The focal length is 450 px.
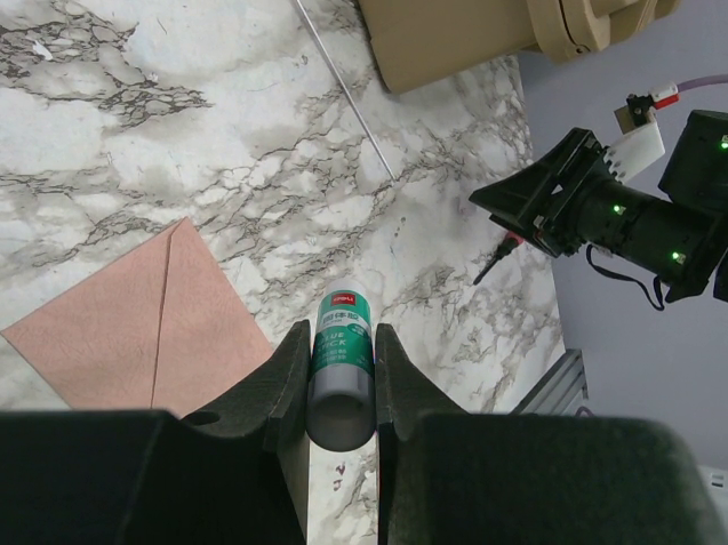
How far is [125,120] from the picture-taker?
0.253m

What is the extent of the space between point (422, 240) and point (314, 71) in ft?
0.624

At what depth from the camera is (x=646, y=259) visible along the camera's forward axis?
0.356 metres

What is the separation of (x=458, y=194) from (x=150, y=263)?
36.3cm

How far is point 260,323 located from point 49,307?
12.4cm

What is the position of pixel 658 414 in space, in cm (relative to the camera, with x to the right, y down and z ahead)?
(48.1, 23.1, 71.6)

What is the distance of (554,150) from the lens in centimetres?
41.1

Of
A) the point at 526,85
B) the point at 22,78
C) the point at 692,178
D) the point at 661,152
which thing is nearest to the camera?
the point at 22,78

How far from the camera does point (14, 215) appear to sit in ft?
0.698

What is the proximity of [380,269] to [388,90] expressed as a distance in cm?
17.7

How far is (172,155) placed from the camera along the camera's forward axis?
10.71 inches

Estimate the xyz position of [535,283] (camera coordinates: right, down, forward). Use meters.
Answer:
(0.258, 0.017, 0.670)

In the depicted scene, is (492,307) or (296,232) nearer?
(296,232)

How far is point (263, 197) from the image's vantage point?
1.049ft

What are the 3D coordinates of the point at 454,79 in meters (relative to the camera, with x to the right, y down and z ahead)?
(0.108, -0.231, 0.536)

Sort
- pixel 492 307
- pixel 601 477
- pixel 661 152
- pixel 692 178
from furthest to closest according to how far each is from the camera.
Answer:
1. pixel 492 307
2. pixel 661 152
3. pixel 692 178
4. pixel 601 477

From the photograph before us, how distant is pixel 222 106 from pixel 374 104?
16.6 cm

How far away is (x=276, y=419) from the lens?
0.073 metres

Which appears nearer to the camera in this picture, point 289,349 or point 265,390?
point 265,390

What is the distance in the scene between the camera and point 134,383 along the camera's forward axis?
9.61 inches

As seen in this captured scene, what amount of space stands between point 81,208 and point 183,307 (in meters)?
0.076

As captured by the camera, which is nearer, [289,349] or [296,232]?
[289,349]

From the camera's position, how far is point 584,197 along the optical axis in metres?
0.395
